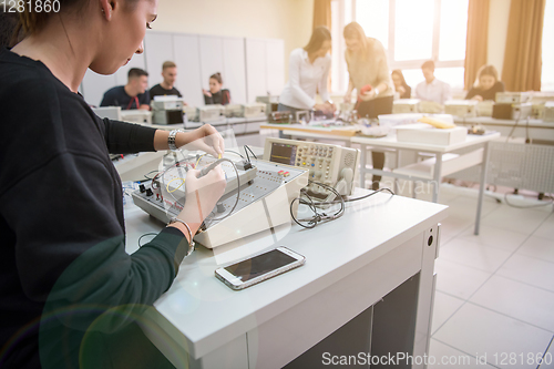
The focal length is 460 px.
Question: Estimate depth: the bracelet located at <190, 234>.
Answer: I'd estimate 65.7 cm.

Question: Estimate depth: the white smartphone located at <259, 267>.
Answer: I'd estimate 67.6 cm.

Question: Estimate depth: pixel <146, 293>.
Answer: I'd estimate 57.9 cm.

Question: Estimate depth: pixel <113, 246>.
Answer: I'd estimate 54.1 cm.

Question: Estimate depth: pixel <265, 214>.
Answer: I'd estimate 78.1 cm.

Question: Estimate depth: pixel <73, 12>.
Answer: I'd estimate 57.1 cm.

